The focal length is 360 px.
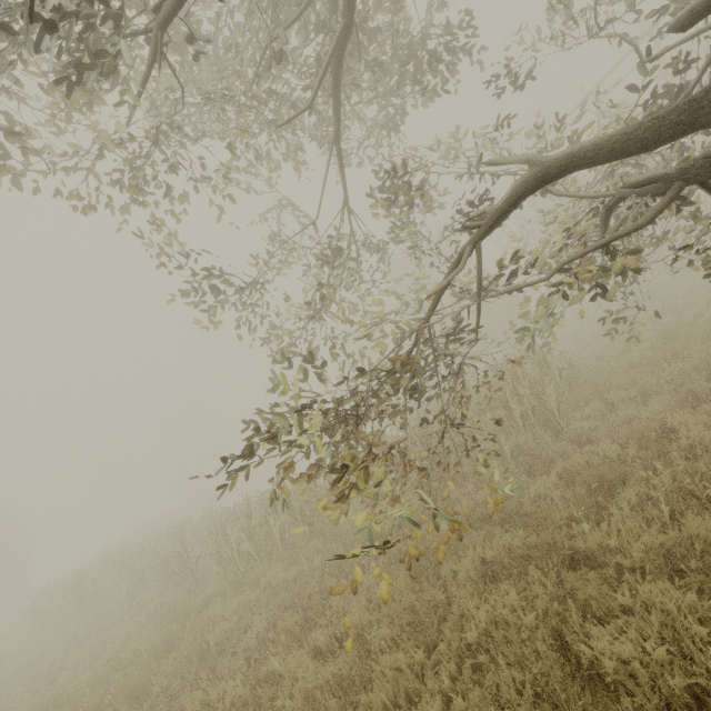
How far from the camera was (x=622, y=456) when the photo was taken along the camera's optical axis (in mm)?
5520

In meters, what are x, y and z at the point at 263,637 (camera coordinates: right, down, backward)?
(-1.51, 4.65, -5.88)

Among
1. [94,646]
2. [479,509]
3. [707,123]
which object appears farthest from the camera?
[94,646]

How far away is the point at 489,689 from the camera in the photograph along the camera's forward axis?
3.02m

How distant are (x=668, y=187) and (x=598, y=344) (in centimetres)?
1192

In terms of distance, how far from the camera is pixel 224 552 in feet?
31.0

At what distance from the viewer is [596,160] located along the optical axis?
287 cm

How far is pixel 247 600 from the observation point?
23.9ft

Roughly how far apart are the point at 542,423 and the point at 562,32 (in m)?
7.33

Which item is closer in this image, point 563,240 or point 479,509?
point 563,240

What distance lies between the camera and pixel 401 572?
202 inches

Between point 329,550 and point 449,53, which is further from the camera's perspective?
point 329,550

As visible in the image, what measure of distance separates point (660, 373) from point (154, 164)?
10.4 metres

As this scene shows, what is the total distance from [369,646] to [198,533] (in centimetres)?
1217

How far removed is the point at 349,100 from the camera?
6875mm

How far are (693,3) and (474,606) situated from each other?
5833 mm

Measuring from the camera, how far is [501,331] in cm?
2798

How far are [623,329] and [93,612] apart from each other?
22.7 metres

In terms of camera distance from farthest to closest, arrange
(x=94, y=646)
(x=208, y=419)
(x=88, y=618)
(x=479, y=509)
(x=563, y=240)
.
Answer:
(x=208, y=419)
(x=88, y=618)
(x=94, y=646)
(x=479, y=509)
(x=563, y=240)

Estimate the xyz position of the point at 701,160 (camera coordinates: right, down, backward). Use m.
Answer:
(2.65, -1.49, -2.72)

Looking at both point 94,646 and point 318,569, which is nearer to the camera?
point 318,569

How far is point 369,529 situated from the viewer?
3906 mm
